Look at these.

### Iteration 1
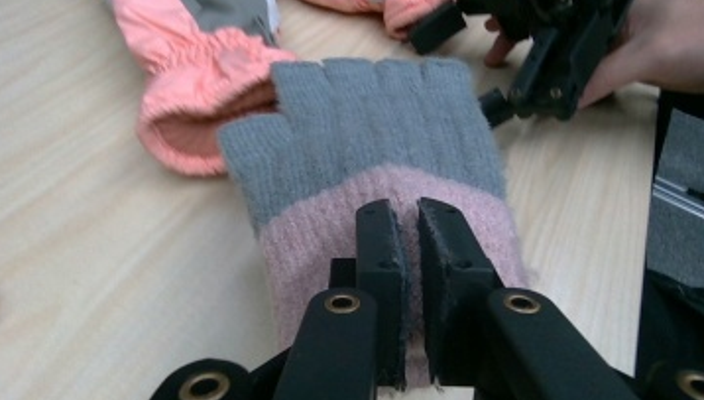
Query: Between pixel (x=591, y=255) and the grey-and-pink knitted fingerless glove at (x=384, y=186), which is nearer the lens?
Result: The nearer one is the grey-and-pink knitted fingerless glove at (x=384, y=186).
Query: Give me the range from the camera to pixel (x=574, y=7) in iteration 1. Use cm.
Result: 23.2 centimeters or so.
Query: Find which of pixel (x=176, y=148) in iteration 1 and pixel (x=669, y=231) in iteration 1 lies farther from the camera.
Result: Pixel (x=669, y=231) in iteration 1 is farther.

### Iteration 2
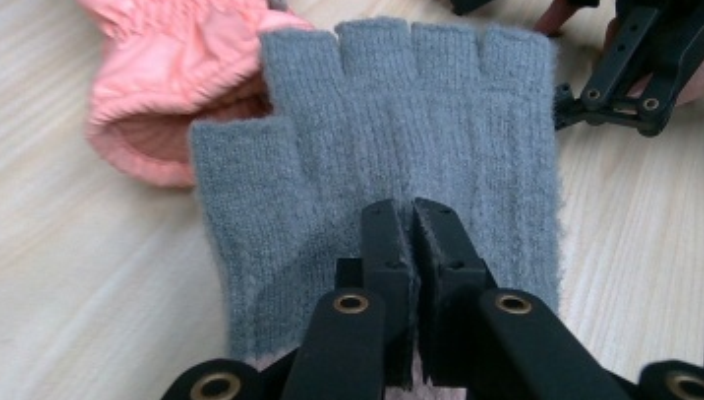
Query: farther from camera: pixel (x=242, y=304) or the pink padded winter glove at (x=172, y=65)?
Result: The farther one is the pink padded winter glove at (x=172, y=65).
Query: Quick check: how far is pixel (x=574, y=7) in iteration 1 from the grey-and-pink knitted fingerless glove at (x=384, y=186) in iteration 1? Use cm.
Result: It's about 18.4 centimeters.

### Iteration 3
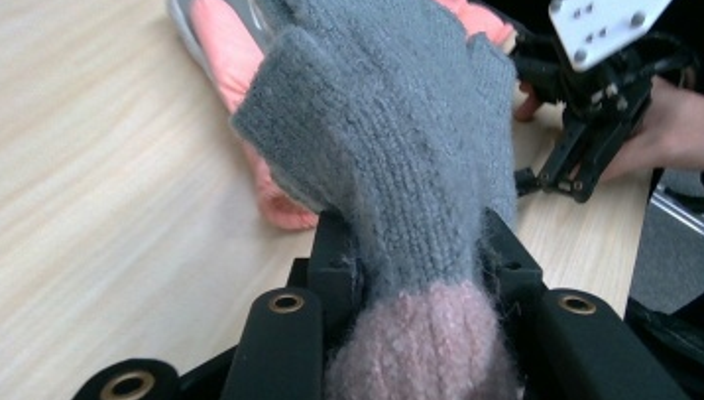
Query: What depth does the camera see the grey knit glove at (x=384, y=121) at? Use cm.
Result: That's 8.8 centimeters.
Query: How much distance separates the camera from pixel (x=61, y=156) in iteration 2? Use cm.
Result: Roughly 17.2 centimeters from the viewpoint.
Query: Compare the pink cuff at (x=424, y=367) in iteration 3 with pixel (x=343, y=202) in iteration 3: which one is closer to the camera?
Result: The pink cuff at (x=424, y=367) in iteration 3 is nearer the lens.
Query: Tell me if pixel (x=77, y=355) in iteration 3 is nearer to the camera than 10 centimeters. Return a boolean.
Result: False
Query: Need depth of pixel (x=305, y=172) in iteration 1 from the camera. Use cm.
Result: It's about 15.0 centimeters away.
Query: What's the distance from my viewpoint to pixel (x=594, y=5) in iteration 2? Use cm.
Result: 24.0 centimeters from the camera.
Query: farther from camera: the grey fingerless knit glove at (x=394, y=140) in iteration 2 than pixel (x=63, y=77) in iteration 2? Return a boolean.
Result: False
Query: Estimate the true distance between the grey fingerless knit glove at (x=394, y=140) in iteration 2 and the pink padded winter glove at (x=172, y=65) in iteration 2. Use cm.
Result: They're about 8.2 centimeters apart.
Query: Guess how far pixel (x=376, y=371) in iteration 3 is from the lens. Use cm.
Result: Its depth is about 7.0 centimeters.
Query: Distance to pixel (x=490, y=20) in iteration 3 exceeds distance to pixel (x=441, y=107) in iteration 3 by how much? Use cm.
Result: Roughly 26.8 centimeters farther from the camera.
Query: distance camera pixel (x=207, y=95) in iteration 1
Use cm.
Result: Approximately 20.4 centimeters.
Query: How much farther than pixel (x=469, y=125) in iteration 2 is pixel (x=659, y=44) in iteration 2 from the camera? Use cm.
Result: Looks like 4.6 centimeters.
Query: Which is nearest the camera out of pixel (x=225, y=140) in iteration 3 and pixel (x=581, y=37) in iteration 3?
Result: The nearer one is pixel (x=581, y=37) in iteration 3.
